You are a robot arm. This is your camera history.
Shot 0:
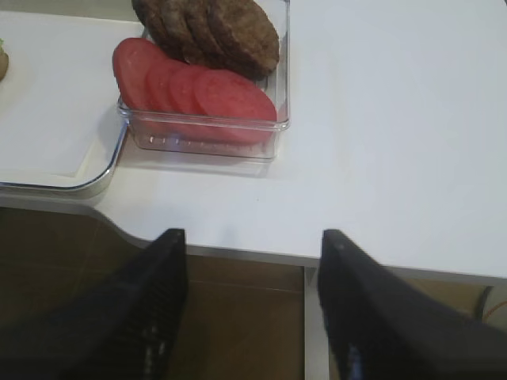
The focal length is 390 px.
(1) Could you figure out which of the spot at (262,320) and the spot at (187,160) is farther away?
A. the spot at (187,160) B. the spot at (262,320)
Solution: B
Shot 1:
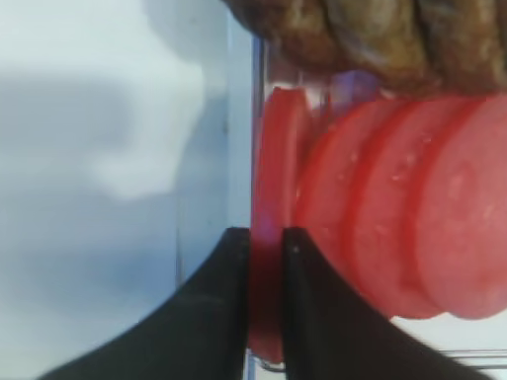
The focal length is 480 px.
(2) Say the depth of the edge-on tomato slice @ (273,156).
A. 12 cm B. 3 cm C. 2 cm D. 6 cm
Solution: A
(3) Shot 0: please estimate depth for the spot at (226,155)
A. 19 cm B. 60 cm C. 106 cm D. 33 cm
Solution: D
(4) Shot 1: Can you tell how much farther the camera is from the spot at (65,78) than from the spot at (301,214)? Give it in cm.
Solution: 3 cm.
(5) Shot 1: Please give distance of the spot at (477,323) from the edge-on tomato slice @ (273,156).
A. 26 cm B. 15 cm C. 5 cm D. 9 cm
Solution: B
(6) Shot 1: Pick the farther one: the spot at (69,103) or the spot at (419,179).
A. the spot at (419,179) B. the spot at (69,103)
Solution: B
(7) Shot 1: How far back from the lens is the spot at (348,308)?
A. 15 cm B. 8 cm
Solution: B
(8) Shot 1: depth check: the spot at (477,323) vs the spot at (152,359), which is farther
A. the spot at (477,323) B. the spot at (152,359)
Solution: A
